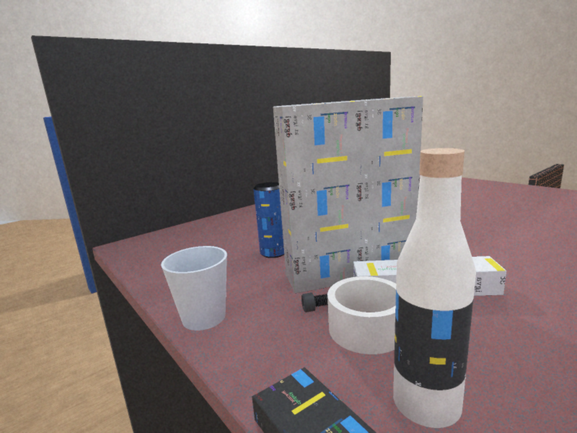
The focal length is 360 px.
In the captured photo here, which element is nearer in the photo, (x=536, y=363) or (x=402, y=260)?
(x=402, y=260)

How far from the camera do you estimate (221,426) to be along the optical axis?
1119 mm

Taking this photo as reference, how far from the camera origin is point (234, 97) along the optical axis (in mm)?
927

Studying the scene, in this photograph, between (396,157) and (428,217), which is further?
(396,157)

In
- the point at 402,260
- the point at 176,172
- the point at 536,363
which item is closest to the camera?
the point at 402,260

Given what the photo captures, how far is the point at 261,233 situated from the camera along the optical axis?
654 millimetres

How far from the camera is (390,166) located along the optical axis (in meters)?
0.514

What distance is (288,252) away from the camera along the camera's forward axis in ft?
1.779

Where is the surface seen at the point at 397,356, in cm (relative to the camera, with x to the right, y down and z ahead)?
(9.6, 12.3, 31.5)

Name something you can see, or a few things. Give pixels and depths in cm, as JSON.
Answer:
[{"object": "bottle", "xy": [434, 298], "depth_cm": 27.0}, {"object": "can", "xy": [269, 219], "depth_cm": 63.8}, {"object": "box", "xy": [346, 184], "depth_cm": 50.6}]

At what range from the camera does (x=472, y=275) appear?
0.271m

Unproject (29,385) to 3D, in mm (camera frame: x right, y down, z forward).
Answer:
(-1073, 697, 1483)

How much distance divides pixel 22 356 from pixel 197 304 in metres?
1.739

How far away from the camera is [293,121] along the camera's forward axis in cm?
46.4

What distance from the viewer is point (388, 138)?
1.644 ft

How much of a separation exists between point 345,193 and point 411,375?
0.878 feet

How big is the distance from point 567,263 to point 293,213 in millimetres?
450

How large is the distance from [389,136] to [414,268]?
0.275 metres
